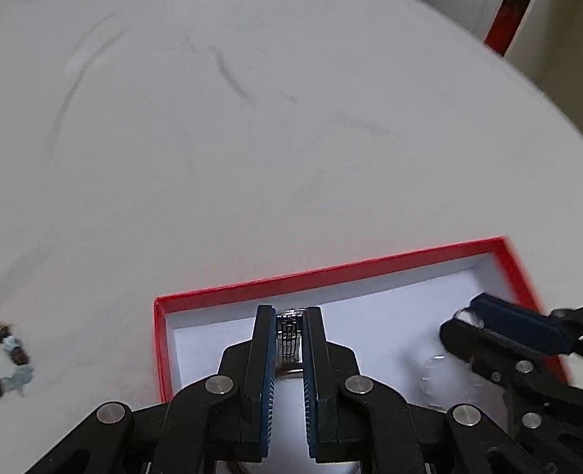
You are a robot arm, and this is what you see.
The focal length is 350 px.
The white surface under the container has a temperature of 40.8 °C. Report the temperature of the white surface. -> 40.8 °C
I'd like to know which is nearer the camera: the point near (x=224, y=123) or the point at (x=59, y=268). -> The point at (x=59, y=268).
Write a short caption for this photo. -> Black gripper over a container on a white surface
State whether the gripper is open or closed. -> The gripper is nearly closed, with its fingertips close together.
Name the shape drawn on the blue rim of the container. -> The rim is red, not blue.
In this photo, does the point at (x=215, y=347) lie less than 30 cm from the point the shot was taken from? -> Yes.
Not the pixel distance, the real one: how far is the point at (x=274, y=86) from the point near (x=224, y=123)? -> 7.7 cm.
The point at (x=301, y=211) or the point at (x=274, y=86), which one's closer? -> The point at (x=301, y=211).
